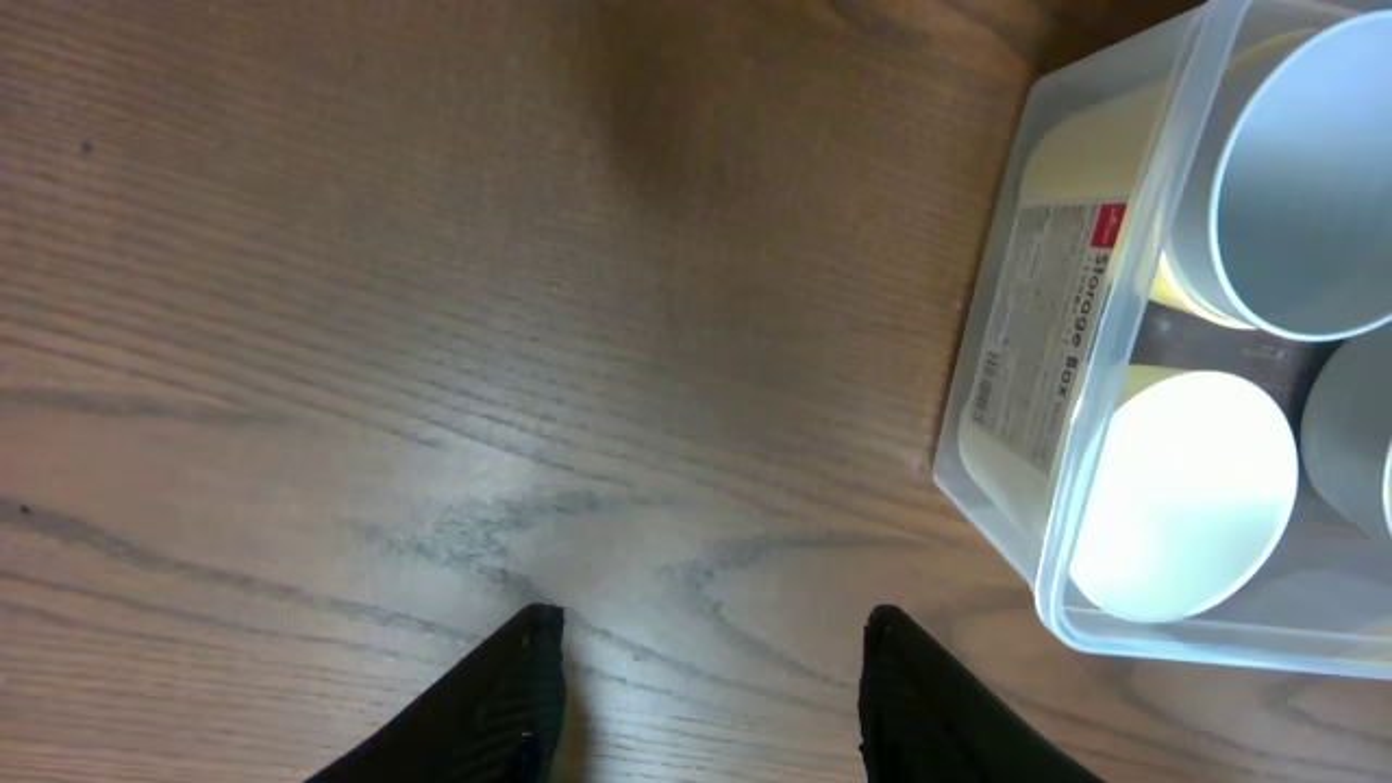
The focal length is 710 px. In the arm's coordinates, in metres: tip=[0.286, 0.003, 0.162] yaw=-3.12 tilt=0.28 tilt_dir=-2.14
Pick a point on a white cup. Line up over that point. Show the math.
White cup: pixel (1190, 501)
Spot straight below the gripper: (624, 385)
Gap right in the picture ~ 0.160 m
Gap up in the picture ~ -0.020 m
Picture right, in the arm's axes = (cos(yaw), sin(yaw)) = (cos(-3.12), sin(-3.12)) = (-1.000, -0.022)
Picture up, in the arm's axes = (-sin(yaw), cos(yaw)) = (0.022, -1.000)
Move = gap right * picture right + gap up * picture up = 0.160 * (-1.000, -0.022) + (-0.020) * (0.022, -1.000) = (-0.160, 0.016) m
New position = tip + move = (0.286, 0.003) + (-0.160, 0.016) = (0.126, 0.019) m
Length of the move = sqrt((-0.160)**2 + 0.016**2) = 0.161 m
Lined up already (within 0.02 m)? 0.161 >= 0.02, so no
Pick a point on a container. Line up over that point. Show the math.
Container: pixel (1301, 620)
Spot straight below the gripper: (624, 385)
Gap right in the picture ~ 0.243 m
Gap up in the picture ~ -0.081 m
Picture right, in the arm's axes = (cos(yaw), sin(yaw)) = (cos(-3.12), sin(-3.12)) = (-1.000, -0.022)
Picture up, in the arm's axes = (-sin(yaw), cos(yaw)) = (0.022, -1.000)
Move = gap right * picture right + gap up * picture up = 0.243 * (-1.000, -0.022) + (-0.081) * (0.022, -1.000) = (-0.245, 0.076) m
New position = tip + move = (0.286, 0.003) + (-0.245, 0.076) = (0.041, 0.079) m
Length of the move = sqrt((-0.245)**2 + 0.076**2) = 0.257 m
Lined up already (within 0.02 m)? 0.257 >= 0.02, so no
